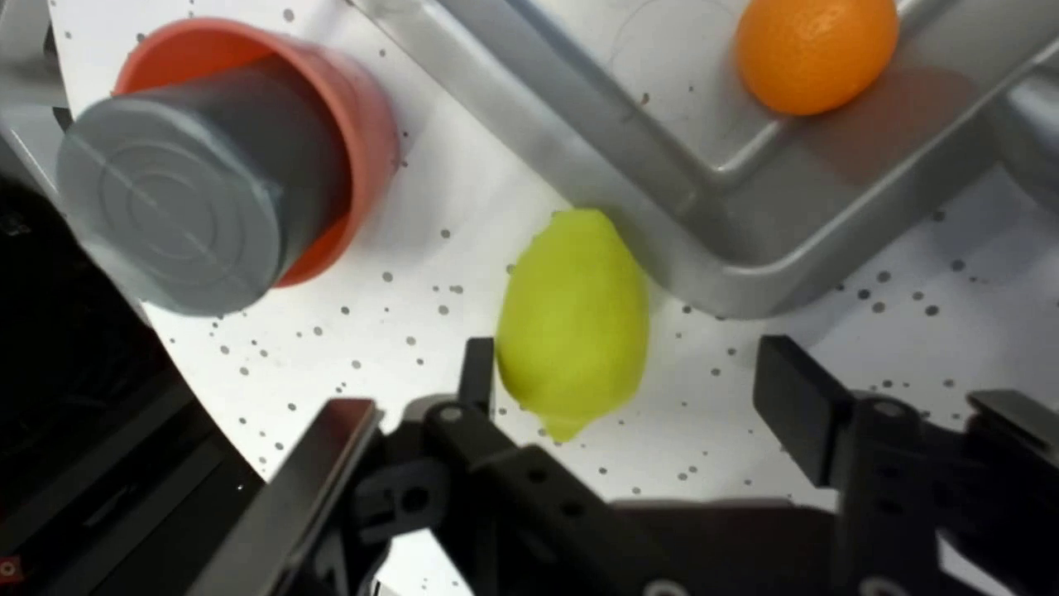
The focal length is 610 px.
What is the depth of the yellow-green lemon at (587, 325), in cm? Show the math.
True span ~ 3.7 cm
Edge pixels: (499, 325), (648, 325)
Span in pixels = 648 - 499 = 149 px
Depth = focal length * true span / span in pixels = 610 * 3.7 / 149 = 15.1 cm
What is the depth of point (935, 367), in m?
0.164
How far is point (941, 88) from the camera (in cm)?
14.5
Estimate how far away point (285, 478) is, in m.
0.097
